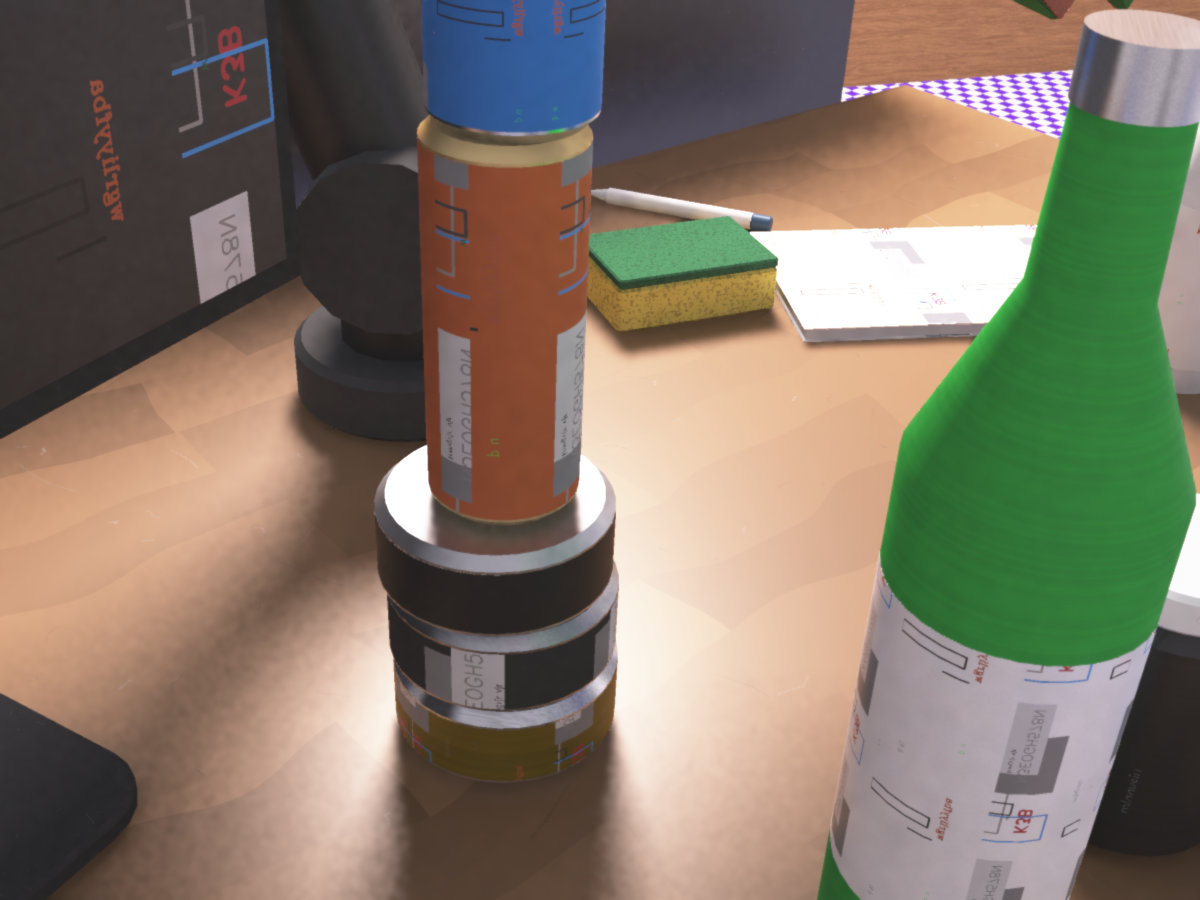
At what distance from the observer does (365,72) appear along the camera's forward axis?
64.1cm

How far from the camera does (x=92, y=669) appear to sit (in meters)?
0.565

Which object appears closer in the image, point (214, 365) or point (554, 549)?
point (554, 549)

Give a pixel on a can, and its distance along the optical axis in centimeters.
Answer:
[503,320], 43.3 centimeters

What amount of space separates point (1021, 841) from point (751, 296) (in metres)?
0.494

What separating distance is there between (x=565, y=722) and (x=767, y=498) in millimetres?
213

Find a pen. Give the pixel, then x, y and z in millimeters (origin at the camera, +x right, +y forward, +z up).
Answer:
[682, 208], at (56, 964, 164)

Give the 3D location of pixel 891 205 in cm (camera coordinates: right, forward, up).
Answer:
(20.6, 100.3, 17.3)

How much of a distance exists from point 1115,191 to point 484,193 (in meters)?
0.177

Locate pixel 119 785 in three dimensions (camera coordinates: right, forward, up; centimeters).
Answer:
(-17.0, 50.1, -11.8)

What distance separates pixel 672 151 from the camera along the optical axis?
1.076 meters

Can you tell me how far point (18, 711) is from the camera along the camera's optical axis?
53.0 centimetres

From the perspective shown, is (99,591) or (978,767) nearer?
(978,767)

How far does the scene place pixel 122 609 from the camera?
0.597 metres

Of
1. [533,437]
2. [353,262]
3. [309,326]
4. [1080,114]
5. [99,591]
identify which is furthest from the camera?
[309,326]

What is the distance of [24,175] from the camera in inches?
18.58

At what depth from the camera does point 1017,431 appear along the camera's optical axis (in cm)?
34.2

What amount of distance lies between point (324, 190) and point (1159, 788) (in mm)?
429

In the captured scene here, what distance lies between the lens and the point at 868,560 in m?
0.647
